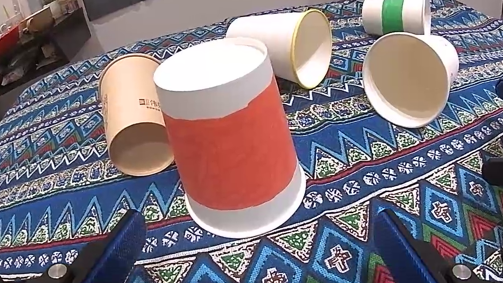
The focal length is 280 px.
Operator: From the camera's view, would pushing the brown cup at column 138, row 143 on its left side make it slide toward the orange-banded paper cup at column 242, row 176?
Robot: Yes.
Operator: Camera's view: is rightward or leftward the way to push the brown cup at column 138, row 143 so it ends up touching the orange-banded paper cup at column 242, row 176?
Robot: Rightward.
